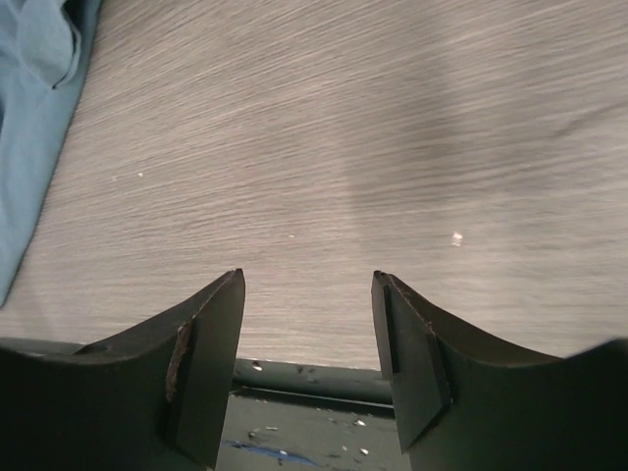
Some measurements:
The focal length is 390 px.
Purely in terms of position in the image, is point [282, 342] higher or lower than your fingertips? lower
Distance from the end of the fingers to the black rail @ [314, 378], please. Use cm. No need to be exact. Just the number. 19
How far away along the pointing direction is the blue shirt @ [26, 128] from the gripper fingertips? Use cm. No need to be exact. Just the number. 23
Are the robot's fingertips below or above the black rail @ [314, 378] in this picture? above
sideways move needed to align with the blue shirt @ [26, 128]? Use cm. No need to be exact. left: 27
